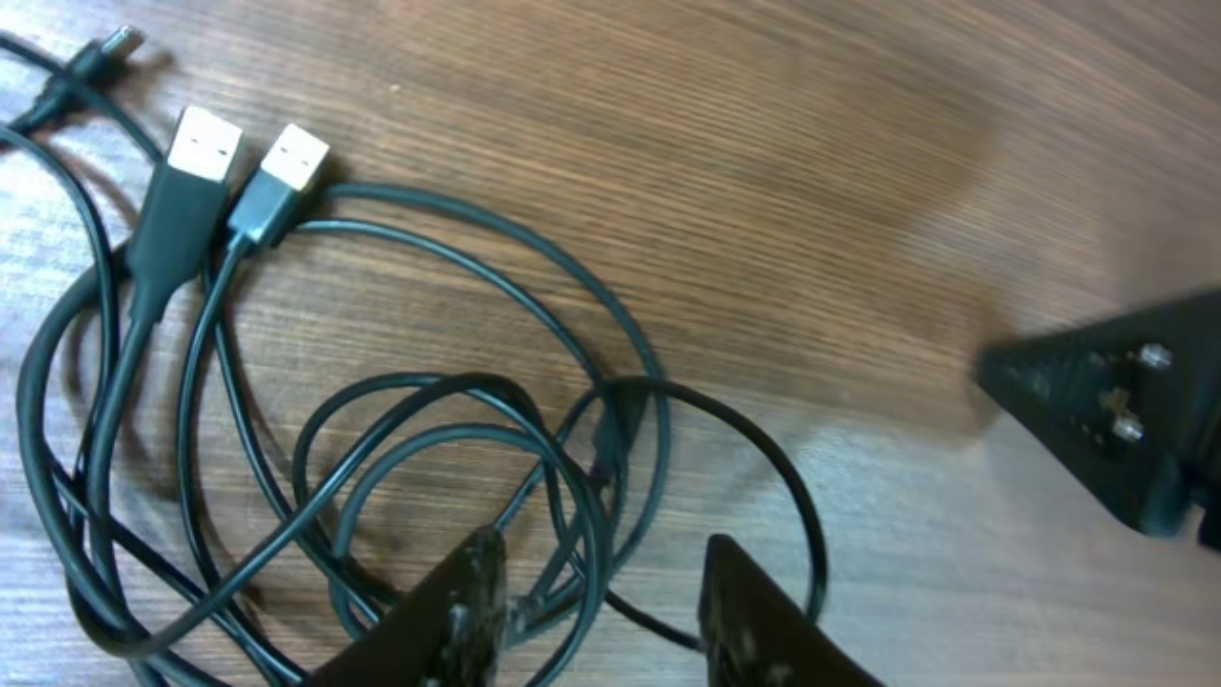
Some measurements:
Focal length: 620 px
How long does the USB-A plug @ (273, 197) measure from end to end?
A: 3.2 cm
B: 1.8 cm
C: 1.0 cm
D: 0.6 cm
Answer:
A
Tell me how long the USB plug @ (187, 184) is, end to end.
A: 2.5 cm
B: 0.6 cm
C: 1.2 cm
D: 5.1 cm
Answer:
D
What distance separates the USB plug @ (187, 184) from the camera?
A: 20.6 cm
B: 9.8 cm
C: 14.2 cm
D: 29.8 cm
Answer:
C
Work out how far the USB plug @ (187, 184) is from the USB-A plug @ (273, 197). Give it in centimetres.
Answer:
1.8 cm.
